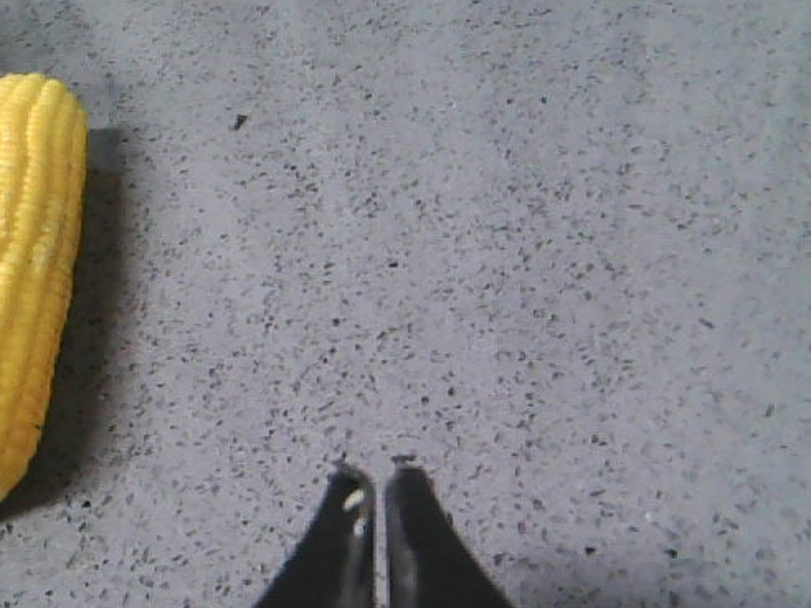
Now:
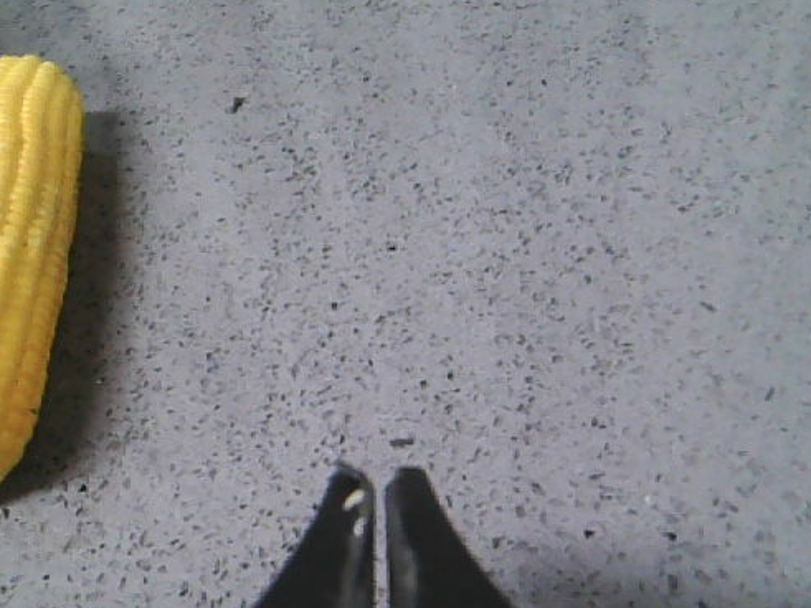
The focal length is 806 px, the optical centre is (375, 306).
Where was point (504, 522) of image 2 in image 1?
[505, 539]
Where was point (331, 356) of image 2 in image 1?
[332, 372]
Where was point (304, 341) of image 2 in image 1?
[306, 357]
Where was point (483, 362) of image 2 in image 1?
[484, 378]
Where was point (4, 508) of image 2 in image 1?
[7, 523]
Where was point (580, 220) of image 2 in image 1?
[580, 237]
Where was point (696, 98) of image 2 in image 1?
[694, 116]
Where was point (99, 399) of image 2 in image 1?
[103, 414]
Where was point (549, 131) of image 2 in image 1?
[549, 148]
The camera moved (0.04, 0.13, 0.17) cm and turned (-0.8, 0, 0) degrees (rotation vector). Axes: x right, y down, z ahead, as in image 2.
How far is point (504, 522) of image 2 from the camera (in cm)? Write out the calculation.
In image 1: (505, 539)
Lens distortion: small
Corrected for the turn = (505, 539) rotated by (0.8, 0, 0) degrees = (504, 527)
Parallax in y = 527 - 522 = 5 px, too small to triangulate
Depth by eye ≈ 19.2 cm
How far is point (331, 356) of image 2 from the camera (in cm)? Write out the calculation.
In image 1: (332, 372)
Lens distortion: small
Corrected for the turn = (332, 372) rotated by (0.8, 0, 0) degrees = (332, 361)
Parallax in y = 361 - 356 = 5 px, too small to triangulate
Depth by eye ≈ 23.0 cm
